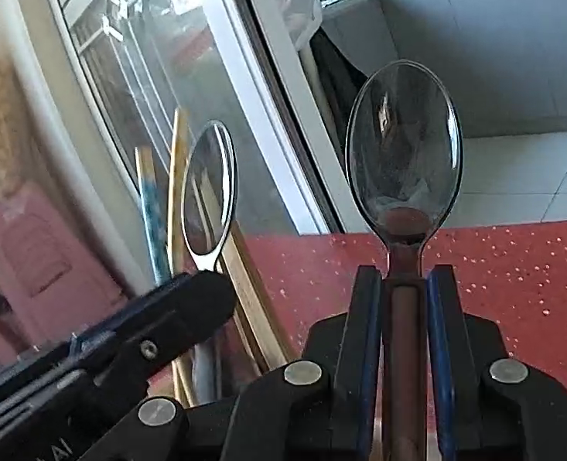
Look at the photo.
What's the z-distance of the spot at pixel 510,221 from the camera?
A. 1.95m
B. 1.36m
B.
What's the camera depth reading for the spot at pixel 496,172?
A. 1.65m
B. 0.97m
A.
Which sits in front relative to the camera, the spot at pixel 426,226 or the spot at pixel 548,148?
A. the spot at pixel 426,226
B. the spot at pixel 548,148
A.
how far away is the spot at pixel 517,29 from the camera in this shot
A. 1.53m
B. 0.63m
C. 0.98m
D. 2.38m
A.
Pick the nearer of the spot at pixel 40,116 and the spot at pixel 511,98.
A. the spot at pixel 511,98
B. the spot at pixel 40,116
B.
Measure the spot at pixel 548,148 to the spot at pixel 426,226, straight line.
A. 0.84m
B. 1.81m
B.
